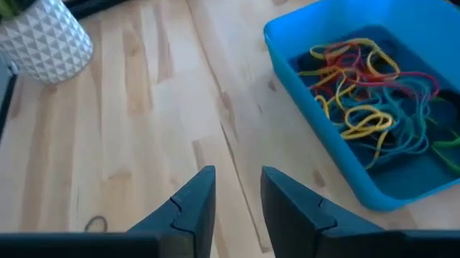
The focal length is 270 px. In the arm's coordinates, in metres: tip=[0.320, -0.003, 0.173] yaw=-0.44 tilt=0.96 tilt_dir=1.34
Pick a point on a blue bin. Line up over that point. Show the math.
Blue bin: at (433, 28)
Where the gripper would land: (281, 250)
Gap right in the image ≈ 0.206 m
Gap up in the image ≈ 0.226 m
Image right, in the arm's axes = (cos(yaw), sin(yaw)) = (cos(-0.44), sin(-0.44)) = (0.905, -0.426)
Image up, in the arm's axes = (-sin(yaw), cos(yaw)) = (0.426, 0.905)
Move = gap right × image right + gap up × image up = 0.206 × (0.905, -0.426) + 0.226 × (0.426, 0.905) = (0.283, 0.117) m
Target = tip + move = (0.320, -0.003) + (0.283, 0.117) = (0.603, 0.114) m
Distance to move = √(0.283² + 0.117²) = 0.306 m
Lined up before moving (within 0.02 m)? 0.306 ≥ 0.02, so no
